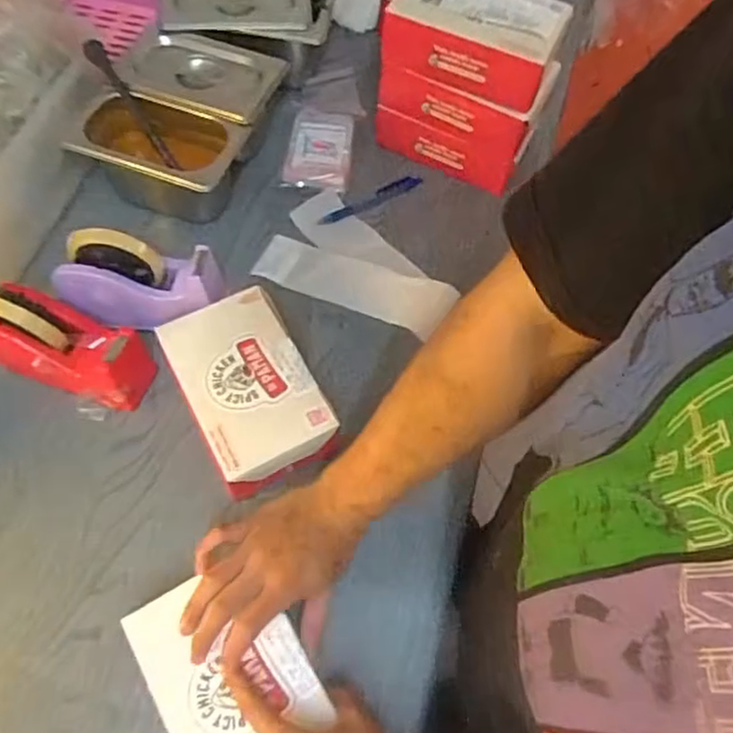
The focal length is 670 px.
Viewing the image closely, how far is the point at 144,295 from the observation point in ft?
2.182

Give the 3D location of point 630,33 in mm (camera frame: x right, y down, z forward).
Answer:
(439, -553, 1113)

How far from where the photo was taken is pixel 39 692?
0.547m

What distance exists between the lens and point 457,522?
0.633 m

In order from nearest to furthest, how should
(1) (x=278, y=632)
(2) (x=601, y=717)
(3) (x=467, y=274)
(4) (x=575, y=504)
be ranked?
(2) (x=601, y=717)
(4) (x=575, y=504)
(1) (x=278, y=632)
(3) (x=467, y=274)

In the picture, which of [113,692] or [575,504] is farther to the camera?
[113,692]

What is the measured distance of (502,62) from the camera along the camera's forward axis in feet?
2.254

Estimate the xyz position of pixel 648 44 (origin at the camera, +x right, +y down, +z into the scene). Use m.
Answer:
(0.474, -0.543, 1.130)

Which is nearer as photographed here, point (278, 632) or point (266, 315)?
point (278, 632)

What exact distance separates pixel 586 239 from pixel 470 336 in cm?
9.1

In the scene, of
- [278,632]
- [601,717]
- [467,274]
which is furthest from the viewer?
[467,274]

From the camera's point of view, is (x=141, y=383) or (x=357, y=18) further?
(x=357, y=18)

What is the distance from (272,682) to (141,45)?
0.691 meters

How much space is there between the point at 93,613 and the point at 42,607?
1.69 inches

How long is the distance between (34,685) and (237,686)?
7.38 inches

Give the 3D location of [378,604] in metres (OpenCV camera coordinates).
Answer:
(0.010, 0.214, 0.608)

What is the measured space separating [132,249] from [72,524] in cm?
26.4

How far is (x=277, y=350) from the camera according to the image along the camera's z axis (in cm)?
63.5

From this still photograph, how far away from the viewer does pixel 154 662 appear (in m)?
0.514

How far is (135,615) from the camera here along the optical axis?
0.528 metres

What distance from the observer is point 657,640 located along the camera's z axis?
0.808 ft

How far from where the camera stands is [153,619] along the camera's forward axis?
527mm

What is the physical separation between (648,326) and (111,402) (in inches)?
21.07
